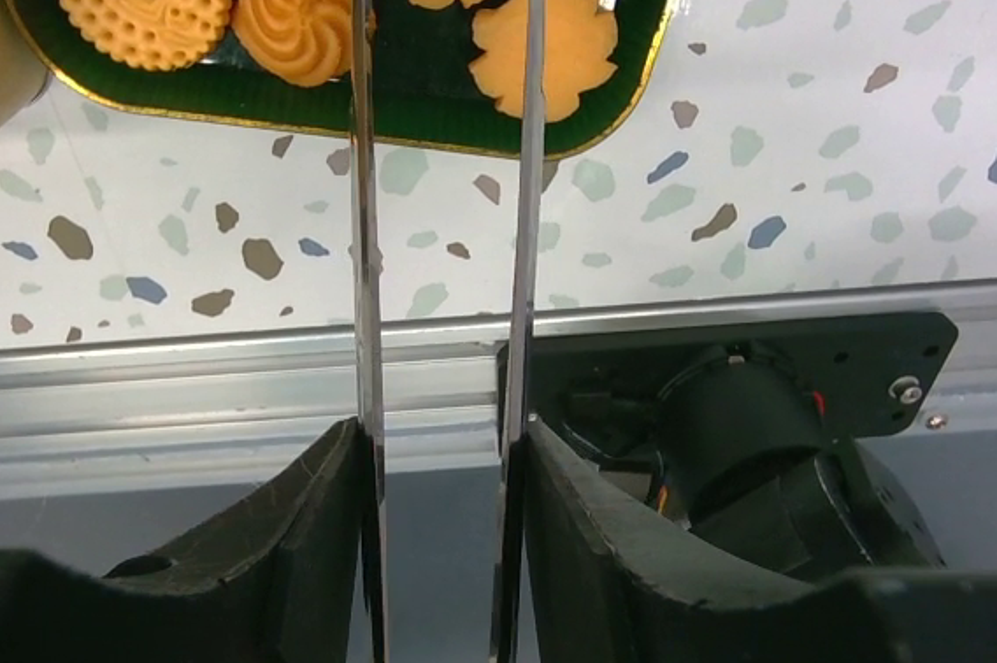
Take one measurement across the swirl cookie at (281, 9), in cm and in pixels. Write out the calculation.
Real size ≈ 3.3 cm
Endpoints: (236, 8), (350, 11)
Size in pixels = √((350 - 236)² + (11 - 8)²) = 114 px
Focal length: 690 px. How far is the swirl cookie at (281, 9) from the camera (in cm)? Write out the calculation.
Depth = focal length × real size / size in pixels = 690 × 3.3 / 114 = 20.0 cm
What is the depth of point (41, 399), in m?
0.306
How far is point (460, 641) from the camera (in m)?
0.452
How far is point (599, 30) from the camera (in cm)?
20.1
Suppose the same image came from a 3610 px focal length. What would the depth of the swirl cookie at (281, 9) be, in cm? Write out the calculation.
Depth = focal length × real size / size in pixels = 3610 × 3.3 / 114 = 104.5 cm
